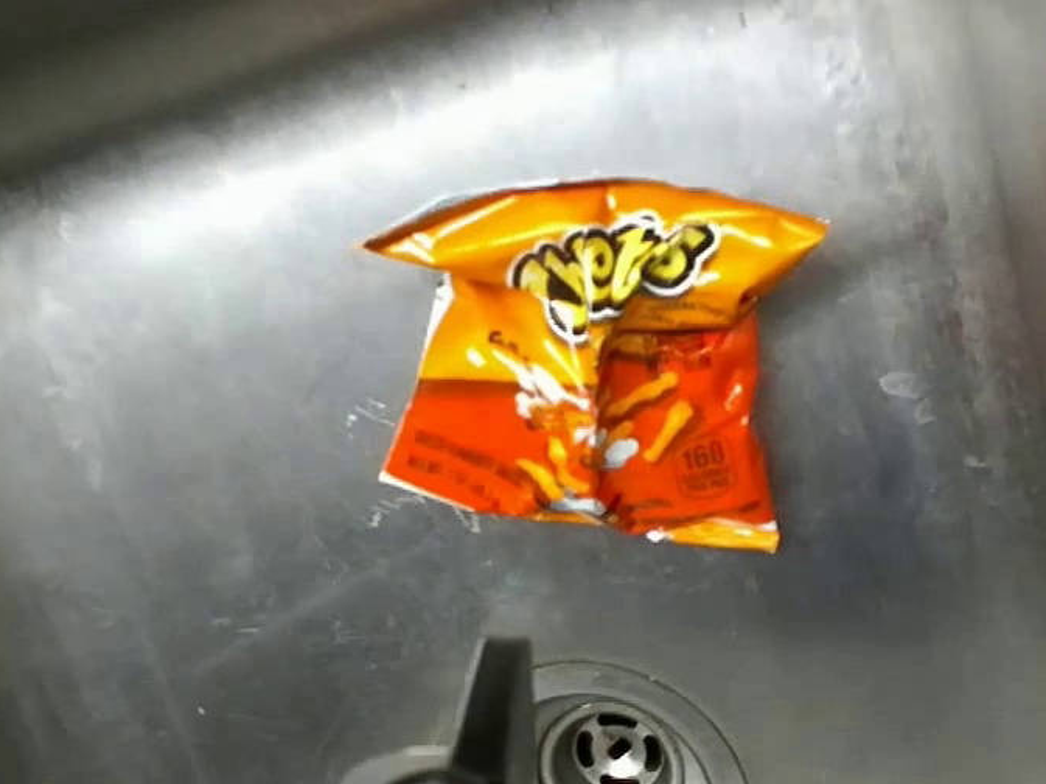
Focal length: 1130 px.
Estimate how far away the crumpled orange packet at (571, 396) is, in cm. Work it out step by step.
Actual size ≈ 9.8 cm
Endpoints: (553, 522), (603, 181)
Size in the image = √((603 − 553)² + (522 − 181)²) = 345 px
Distance from the camera = focal length × actual size / size in the image = 1130 × 9.8 / 345 = 32.1 cm
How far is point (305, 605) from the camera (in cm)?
38.8
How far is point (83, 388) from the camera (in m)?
0.375
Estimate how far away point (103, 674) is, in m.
0.402
